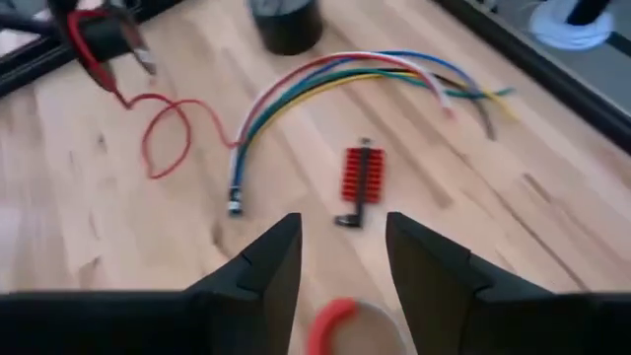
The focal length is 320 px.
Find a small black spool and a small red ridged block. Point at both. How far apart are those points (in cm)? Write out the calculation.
Small black spool: pixel (288, 19), depth ~ 42.7 cm
Small red ridged block: pixel (353, 152), depth ~ 38.6 cm
Gap across the image ~ 19.8 cm
Depth gap = 42.7 - 38.6 = 4.1 cm
Straight-line distance = sqrt(gap across the image**2 + depth gap**2) = sqrt(19.8**2 + 4.1**2) = 20.2 cm
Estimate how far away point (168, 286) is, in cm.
37.0
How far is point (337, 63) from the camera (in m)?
0.46
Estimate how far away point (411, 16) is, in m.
0.48
